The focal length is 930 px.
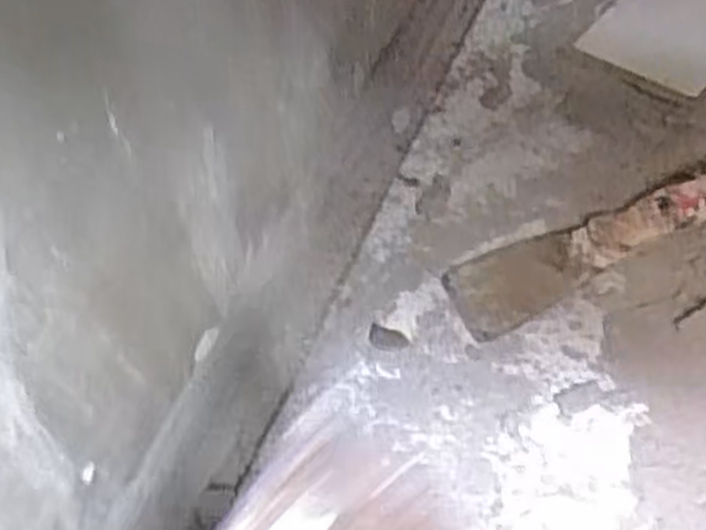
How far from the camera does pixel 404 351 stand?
48.1cm

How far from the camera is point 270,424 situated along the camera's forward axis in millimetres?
464

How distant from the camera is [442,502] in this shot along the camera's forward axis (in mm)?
437

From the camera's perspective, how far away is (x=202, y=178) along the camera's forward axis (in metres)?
0.318

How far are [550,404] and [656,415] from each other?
52mm

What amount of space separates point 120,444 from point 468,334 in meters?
0.214

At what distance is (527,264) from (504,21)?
0.196 meters

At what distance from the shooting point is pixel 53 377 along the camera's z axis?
273 millimetres

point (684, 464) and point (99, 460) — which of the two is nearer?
point (99, 460)

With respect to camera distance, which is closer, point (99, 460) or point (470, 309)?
point (99, 460)

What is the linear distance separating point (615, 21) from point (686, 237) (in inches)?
7.07

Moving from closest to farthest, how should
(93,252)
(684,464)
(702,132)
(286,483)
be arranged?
1. (286,483)
2. (93,252)
3. (684,464)
4. (702,132)

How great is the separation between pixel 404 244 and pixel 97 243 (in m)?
0.267

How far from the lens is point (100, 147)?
25.6cm

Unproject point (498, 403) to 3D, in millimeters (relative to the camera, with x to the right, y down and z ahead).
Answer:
(73, 70, 462)

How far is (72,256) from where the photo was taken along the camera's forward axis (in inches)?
10.32

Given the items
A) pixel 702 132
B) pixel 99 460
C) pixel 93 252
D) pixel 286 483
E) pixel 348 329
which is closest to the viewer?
pixel 286 483

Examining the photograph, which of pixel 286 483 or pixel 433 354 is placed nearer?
pixel 286 483

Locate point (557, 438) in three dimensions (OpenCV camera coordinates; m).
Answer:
(0.100, 0.085, 0.450)

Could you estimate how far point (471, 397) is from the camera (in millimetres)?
465

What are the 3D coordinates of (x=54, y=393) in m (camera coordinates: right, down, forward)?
(-0.087, 0.038, 0.276)

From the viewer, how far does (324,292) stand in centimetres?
49.6

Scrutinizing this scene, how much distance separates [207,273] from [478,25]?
0.347 m
